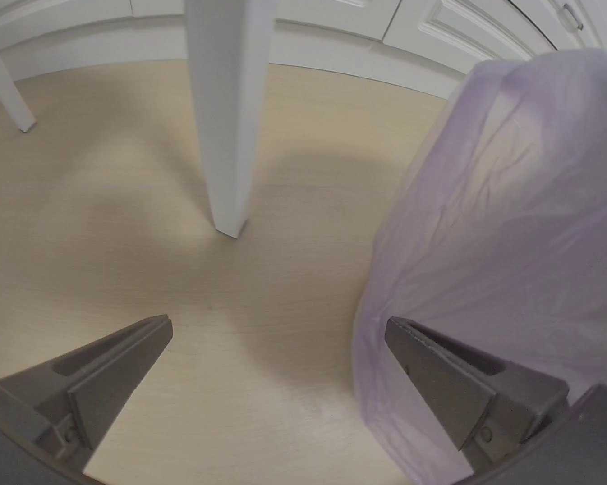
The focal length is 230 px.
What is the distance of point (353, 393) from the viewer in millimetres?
204

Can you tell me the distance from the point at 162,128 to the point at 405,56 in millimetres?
437

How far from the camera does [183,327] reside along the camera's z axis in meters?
0.183

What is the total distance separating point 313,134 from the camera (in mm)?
294

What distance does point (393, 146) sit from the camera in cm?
33.0

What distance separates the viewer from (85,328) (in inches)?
6.04

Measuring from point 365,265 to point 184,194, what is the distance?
0.206 meters

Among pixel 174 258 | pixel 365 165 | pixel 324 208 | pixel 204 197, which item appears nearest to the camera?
pixel 174 258

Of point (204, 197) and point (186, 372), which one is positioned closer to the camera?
point (186, 372)

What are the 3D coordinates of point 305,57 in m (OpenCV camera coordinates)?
(0.011, -0.315, 0.327)

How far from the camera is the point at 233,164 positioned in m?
0.116

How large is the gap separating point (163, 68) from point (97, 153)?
191mm

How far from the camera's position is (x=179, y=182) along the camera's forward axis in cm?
22.2

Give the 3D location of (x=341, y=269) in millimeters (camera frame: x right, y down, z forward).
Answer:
(39, 28, 241)

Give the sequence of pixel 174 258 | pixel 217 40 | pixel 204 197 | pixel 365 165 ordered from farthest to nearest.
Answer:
pixel 365 165 → pixel 204 197 → pixel 174 258 → pixel 217 40

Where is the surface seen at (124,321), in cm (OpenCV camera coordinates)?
(-15.4, 7.5, 16.8)

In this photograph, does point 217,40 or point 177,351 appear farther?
point 177,351

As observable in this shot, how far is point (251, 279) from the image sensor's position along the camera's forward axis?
213 mm

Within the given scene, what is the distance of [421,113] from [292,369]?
473 mm

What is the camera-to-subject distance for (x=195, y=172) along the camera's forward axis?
0.231 metres

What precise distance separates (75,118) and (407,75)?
0.591m

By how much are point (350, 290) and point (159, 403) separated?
203mm

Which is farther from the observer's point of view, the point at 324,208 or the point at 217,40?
the point at 324,208
